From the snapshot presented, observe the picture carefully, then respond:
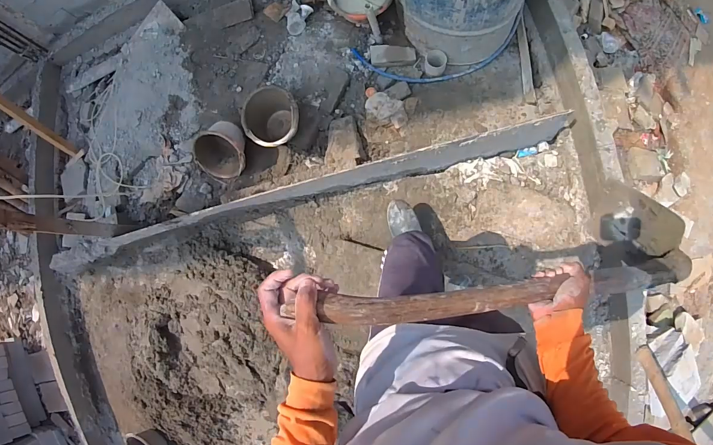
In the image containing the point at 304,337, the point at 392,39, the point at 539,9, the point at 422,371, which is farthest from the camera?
the point at 392,39

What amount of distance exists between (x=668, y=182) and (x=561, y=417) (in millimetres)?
1793

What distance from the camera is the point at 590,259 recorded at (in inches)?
53.49

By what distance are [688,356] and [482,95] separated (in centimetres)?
157.6

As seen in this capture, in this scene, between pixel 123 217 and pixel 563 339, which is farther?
pixel 123 217

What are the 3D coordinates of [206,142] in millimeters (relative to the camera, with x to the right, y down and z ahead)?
(-673, -337, 1521)

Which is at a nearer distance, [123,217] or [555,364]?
[555,364]

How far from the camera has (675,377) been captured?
101.3 cm

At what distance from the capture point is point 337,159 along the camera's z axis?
1.561 m

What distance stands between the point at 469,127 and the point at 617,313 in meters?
1.088

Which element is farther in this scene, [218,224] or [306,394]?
[218,224]

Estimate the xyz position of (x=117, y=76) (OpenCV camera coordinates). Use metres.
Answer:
(-1.529, -0.849, 1.831)

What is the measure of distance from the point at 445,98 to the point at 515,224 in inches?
27.07

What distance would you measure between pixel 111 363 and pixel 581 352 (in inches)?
96.42

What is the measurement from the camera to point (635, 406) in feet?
3.819

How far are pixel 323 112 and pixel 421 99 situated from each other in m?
0.457

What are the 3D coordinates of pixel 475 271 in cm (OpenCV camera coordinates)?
(47.5, 20.5, 143.6)

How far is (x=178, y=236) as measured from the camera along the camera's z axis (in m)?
1.753

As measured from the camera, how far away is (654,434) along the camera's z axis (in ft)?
0.891

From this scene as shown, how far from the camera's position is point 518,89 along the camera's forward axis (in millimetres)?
1612

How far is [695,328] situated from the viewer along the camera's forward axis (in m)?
1.277

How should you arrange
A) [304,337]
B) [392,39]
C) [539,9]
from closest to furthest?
[304,337]
[539,9]
[392,39]

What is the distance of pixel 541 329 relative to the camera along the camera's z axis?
1.450ft
